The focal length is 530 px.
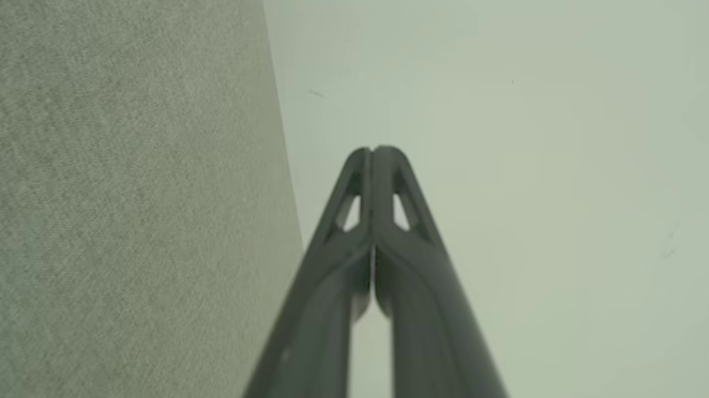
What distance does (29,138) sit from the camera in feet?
0.605

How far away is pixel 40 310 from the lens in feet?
0.629

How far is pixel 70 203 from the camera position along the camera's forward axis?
0.205 meters

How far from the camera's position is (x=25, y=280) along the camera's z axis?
18.5 centimetres

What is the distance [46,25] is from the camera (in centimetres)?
19.0
